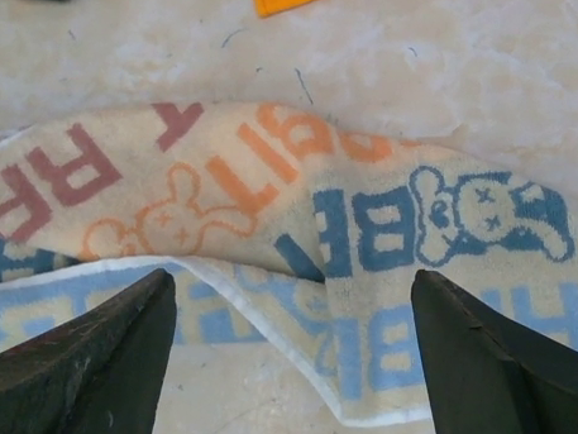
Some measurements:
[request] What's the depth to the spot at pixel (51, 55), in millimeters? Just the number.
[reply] 345
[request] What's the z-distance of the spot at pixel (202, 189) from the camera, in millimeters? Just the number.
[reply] 302
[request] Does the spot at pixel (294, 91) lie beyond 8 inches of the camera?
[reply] yep
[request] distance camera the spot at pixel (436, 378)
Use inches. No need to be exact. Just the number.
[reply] 5
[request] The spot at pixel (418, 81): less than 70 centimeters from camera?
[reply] yep
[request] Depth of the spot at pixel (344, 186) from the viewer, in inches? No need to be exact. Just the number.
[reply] 11
